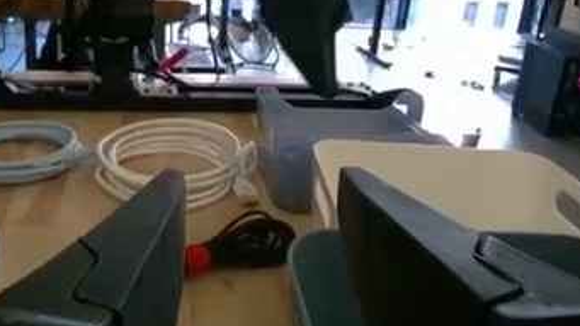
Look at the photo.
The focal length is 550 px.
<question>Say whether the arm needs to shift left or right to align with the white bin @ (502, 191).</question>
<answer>Right.</answer>
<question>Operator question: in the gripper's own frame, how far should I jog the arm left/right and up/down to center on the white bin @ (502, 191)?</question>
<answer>Right 22.1 centimeters and down 17.2 centimeters.</answer>
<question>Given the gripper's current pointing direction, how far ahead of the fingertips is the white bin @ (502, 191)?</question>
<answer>30.6 centimeters.</answer>
